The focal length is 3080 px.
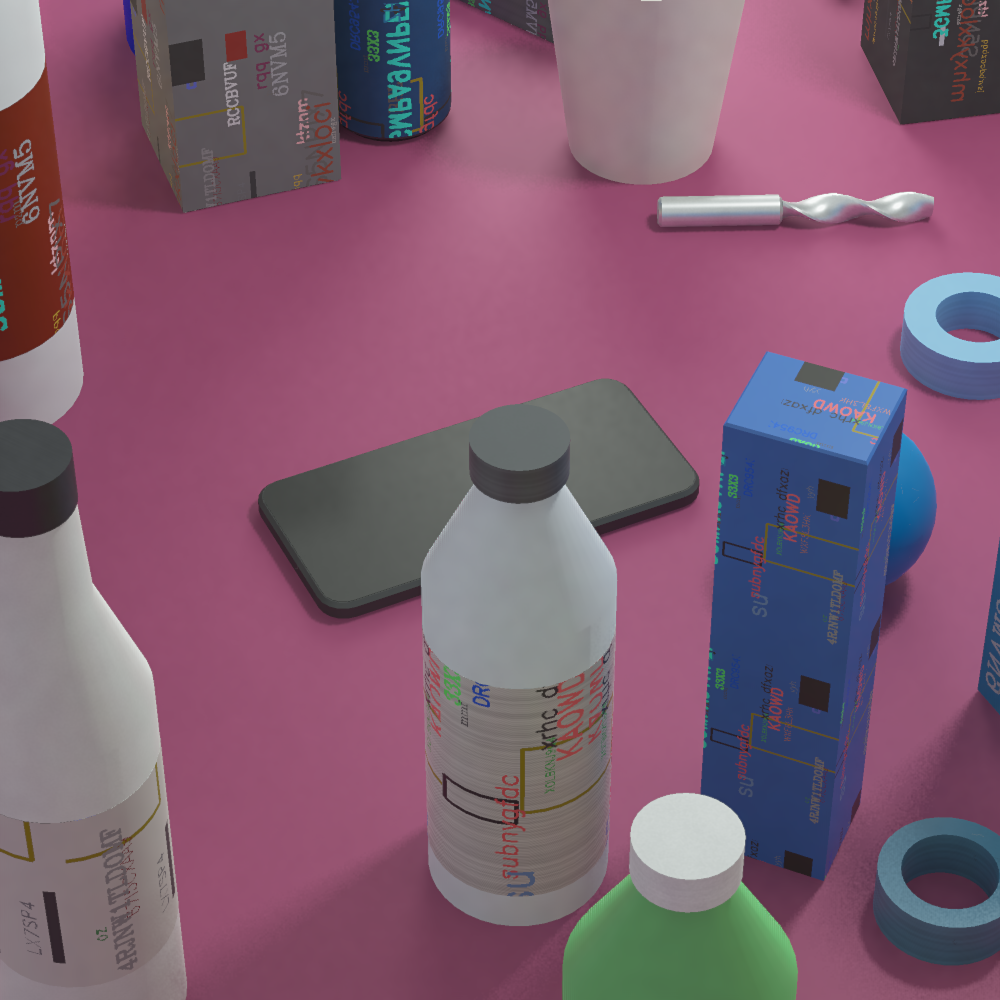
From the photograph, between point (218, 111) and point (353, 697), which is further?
point (218, 111)

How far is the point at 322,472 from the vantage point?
1.167m

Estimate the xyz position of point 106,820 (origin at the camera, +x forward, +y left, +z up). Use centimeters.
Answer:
(90.0, 11.5, -9.4)

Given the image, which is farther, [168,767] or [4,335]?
[4,335]

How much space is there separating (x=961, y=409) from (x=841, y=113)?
0.202m

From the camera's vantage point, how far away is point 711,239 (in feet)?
4.222

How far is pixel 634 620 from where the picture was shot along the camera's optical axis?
111.9 centimetres

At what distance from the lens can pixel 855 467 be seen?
90.4 cm

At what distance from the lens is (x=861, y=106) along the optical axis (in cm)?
135.8

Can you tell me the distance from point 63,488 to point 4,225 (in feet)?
1.031

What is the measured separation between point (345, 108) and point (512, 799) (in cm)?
45.1

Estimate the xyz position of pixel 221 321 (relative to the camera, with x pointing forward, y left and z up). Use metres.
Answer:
(1.247, 0.113, 0.072)

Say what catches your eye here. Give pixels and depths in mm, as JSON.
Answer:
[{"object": "phone", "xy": [418, 483], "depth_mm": 1162}]

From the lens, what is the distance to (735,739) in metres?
1.000

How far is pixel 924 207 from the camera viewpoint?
50.77 inches

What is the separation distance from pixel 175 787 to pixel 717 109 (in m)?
0.416

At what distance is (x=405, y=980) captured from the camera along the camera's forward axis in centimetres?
99.7
